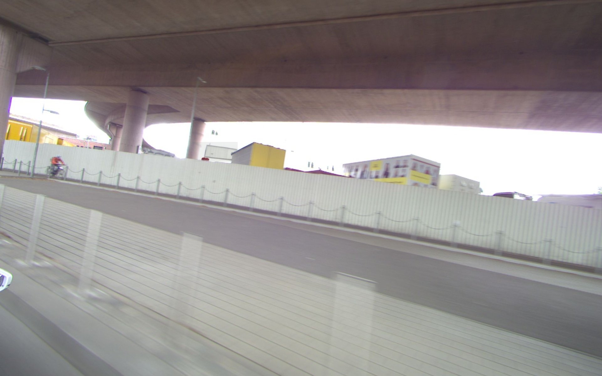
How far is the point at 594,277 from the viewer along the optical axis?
33.9 feet

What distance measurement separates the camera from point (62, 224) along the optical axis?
24.7ft

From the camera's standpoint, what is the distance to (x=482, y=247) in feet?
49.8

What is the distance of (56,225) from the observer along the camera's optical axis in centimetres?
735

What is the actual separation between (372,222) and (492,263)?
7.31 m

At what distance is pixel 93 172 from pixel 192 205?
1360 cm

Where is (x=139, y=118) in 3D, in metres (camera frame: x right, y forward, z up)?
(-17.13, 32.62, 7.94)

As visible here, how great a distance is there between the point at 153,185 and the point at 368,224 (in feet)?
49.5

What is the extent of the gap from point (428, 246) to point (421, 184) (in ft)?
23.0

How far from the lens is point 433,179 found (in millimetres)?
18612

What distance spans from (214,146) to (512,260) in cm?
7067

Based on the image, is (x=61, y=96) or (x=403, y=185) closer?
(x=403, y=185)

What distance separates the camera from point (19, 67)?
22.1m

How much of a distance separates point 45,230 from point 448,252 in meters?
11.9

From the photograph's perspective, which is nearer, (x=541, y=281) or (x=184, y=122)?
(x=541, y=281)

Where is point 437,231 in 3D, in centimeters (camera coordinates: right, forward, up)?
(695, 1587, -172)

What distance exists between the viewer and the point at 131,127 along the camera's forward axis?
106ft

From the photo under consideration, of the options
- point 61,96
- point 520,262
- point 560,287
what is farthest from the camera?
point 61,96

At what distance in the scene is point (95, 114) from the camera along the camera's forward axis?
6730cm

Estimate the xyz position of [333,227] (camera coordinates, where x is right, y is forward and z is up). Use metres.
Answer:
(1.35, 13.40, -1.29)

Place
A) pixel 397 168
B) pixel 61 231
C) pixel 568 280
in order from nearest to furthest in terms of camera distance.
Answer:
pixel 61 231, pixel 568 280, pixel 397 168

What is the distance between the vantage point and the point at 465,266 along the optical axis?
8.99m

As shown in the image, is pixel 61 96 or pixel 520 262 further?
pixel 61 96
